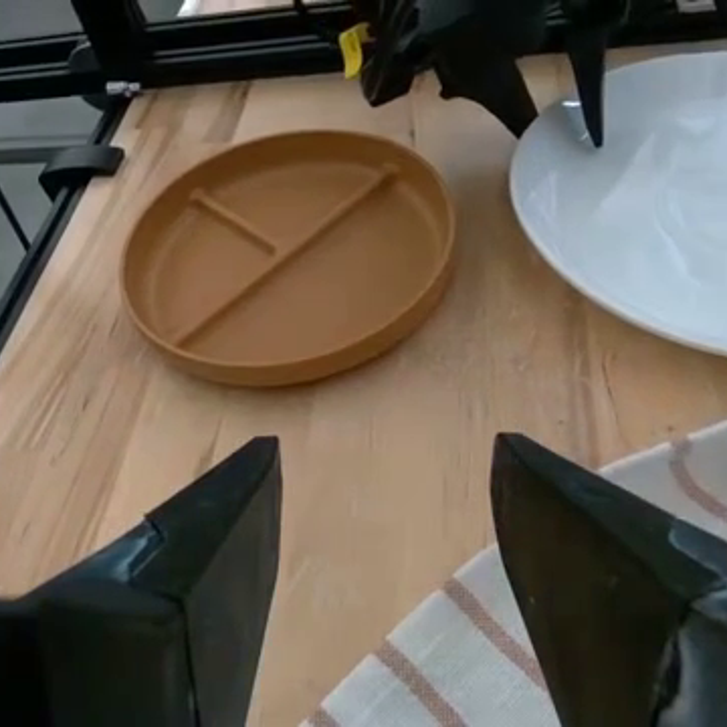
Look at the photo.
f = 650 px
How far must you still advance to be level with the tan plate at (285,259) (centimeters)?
25.8
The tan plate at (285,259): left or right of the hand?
left
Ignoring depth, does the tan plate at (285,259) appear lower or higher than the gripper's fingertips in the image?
higher
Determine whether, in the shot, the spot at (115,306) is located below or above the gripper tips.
above
